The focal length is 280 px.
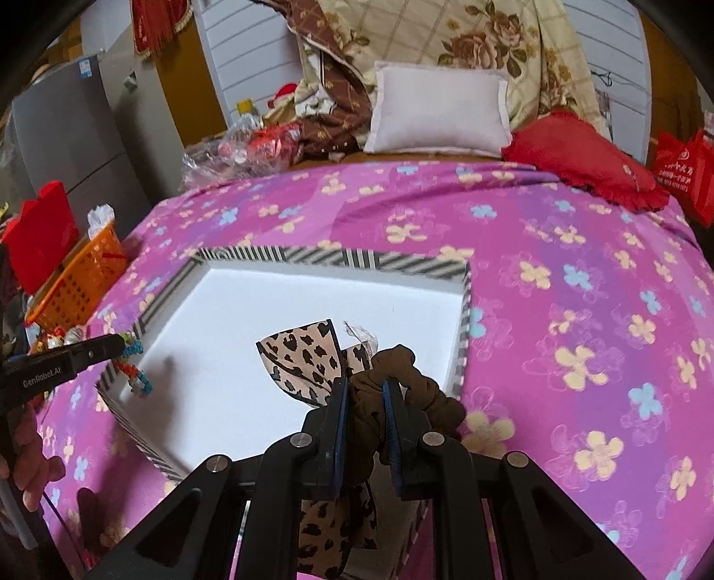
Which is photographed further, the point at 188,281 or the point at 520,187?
the point at 520,187

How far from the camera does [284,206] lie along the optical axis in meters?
0.438

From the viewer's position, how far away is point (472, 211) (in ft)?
1.066

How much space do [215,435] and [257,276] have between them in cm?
18.4

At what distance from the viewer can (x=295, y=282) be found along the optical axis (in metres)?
0.279

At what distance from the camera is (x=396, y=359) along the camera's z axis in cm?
13.3

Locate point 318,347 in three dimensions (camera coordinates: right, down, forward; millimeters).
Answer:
(-24, 17, 156)

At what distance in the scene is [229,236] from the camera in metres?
0.406

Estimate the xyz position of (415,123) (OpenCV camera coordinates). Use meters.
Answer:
(0.149, -0.517, 0.593)

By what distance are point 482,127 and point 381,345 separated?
681mm

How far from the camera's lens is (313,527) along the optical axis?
3.15 inches

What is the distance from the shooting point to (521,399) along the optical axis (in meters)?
0.161

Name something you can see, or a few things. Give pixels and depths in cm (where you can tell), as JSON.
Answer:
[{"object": "fuzzy multicoloured bracelet", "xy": [134, 370]}, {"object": "orange basket", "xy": [85, 281]}, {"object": "leopard-print bow", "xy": [308, 357], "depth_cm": 15.3}]

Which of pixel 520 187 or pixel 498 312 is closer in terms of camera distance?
pixel 498 312

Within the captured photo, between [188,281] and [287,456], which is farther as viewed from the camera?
[188,281]

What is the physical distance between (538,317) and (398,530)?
7.71 inches

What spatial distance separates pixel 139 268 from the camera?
16.98 inches

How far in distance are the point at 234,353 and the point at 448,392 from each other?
185 millimetres
